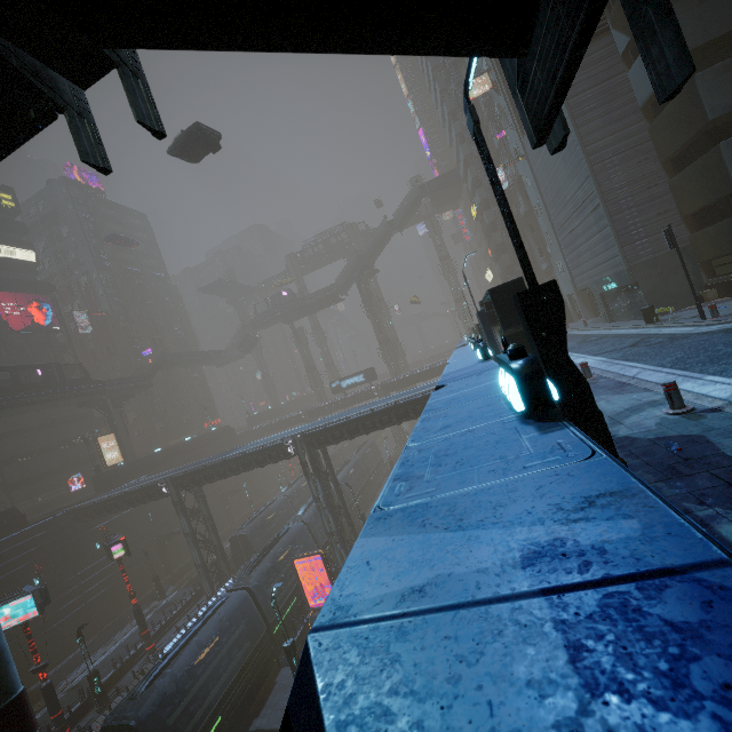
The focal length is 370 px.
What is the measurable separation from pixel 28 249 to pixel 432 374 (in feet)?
200

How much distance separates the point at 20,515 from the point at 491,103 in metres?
59.7

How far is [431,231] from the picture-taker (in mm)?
73812

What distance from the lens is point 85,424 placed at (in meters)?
51.1

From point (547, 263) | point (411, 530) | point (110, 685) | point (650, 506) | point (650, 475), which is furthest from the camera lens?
point (547, 263)

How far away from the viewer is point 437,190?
57781 millimetres

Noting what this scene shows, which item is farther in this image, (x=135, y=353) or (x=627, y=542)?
(x=135, y=353)

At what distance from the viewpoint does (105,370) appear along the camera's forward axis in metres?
60.8

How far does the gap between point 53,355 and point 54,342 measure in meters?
4.28

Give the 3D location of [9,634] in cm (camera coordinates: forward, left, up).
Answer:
(2953, 2875, -2164)

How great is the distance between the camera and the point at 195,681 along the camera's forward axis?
60.0ft

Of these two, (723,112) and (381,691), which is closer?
(381,691)

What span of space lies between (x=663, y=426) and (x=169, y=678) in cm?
2382

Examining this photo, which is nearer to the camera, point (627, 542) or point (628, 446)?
point (627, 542)

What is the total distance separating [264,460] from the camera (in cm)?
3031

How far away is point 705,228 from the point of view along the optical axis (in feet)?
59.6

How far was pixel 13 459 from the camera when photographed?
4347 centimetres

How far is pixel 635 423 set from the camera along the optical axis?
7.02 meters

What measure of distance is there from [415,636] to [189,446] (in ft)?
196

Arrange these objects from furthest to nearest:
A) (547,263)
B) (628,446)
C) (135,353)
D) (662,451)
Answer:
(135,353) → (547,263) → (628,446) → (662,451)

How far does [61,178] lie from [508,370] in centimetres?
8329

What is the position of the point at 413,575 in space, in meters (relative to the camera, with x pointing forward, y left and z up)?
(1.28, -0.17, -0.73)

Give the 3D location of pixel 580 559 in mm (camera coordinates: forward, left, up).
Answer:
(1067, -625, -565)
